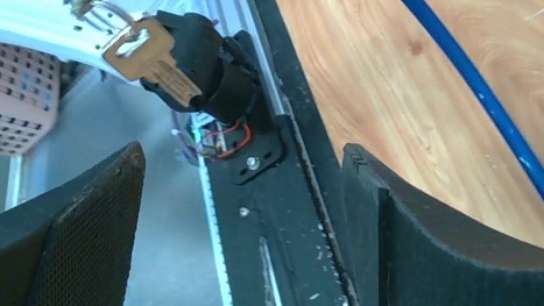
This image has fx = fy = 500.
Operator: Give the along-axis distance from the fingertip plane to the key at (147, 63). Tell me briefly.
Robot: Approx. 24.2 cm.
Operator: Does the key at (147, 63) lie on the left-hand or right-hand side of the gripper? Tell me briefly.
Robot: Hmm, left.
